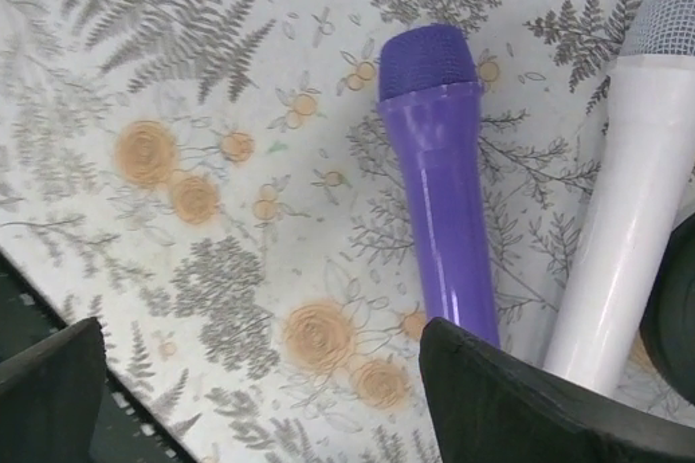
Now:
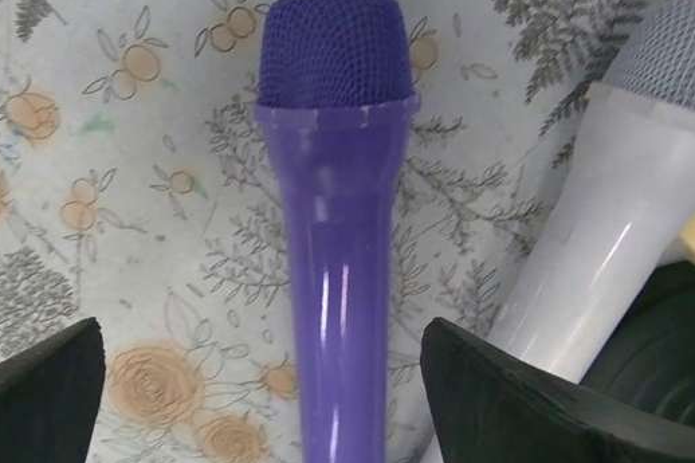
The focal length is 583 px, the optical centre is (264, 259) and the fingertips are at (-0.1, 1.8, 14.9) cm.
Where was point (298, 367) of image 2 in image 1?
[426, 310]
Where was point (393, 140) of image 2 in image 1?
[468, 108]
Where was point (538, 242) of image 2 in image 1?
[596, 182]
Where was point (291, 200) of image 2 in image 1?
[404, 163]
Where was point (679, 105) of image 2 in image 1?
[661, 53]
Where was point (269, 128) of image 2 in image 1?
[386, 112]
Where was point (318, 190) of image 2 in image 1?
[419, 148]
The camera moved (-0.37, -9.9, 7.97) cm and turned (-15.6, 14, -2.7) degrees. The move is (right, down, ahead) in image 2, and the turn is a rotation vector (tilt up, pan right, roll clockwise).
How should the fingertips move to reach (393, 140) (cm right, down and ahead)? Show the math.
Match in image 1: (468, 108)
Lens distortion: small
Without the rotation = (468, 108) rotated by (15.6, -14, 2.7) degrees = (342, -57)
Parallax in y = -57 − 140 = -197 px
Pixels from centre = -57 − 259 = -316 px
Depth = (focal length × move down − pixels from centre × move ahead) ÷ parallax = (583 × (-9.9) − (-316) × 7.97) ÷ (-197) = (-5771.7 − (-2518.52)) ÷ (-197) = -3253.18 ÷ (-197) = 16.5 cm
Right of the camera = (x − centre x) × depth ÷ focal length = (393 − 264) × 16.5 ÷ 583 = 3.7 cm
Down from the camera = (y − centre y) × depth ÷ focal length = (140 − 259) × 16.5 ÷ 583 = -3.4 cm
Offset = (right, down, depth) − fingertips = (3.7, -3.4, 16.5) − (-0.1, 1.8, 14.9) = (3.8, -5.2, 1.6) cm
Would closing now pinch that exact spot? no
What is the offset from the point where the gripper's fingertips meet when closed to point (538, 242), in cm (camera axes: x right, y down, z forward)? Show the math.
Match in image 1: (596, 182)
Lens distortion: small
Without the rotation = (596, 182) rotated by (15.6, -14, 2.7) degrees = (449, 39)
Parallax in y = 39 − 242 = -203 px
Pixels from centre = 39 − 259 = -220 px
Depth = (focal length × move down − pixels from centre × move ahead) ÷ parallax = (583 × (-9.9) − (-220) × 7.97) ÷ (-203) = (-5771.7 − (-1753.4)) ÷ (-203) = -4018.3 ÷ (-203) = 19.8 cm
Right of the camera = (x − centre x) × depth ÷ focal length = (538 − 264) × 19.8 ÷ 583 = 9.3 cm
Down from the camera = (y − centre y) × depth ÷ focal length = (242 − 259) × 19.8 ÷ 583 = -0.6 cm
Offset = (right, down, depth) − fingertips = (9.3, -0.6, 19.8) − (-0.1, 1.8, 14.9) = (9.4, -2.4, 4.9) cm
Would closing now pinch that exact spot? no
